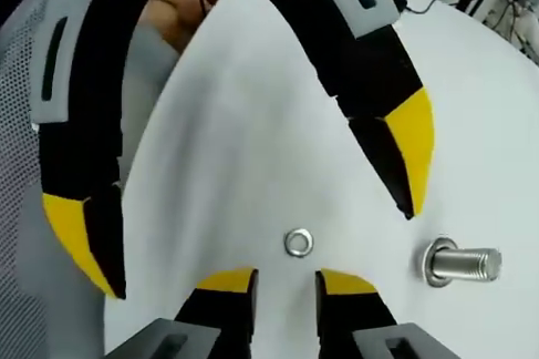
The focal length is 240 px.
[request] Depth estimate for the bolt, please. Use inches.
[reply] roughly 3.9 inches
[request] How wide should I open the fingers to get around the washer, in inches?
[reply] roughly 0.8 inches
[request] How far is the washer from where the picture was taken, in inches?
[reply] roughly 5.7 inches
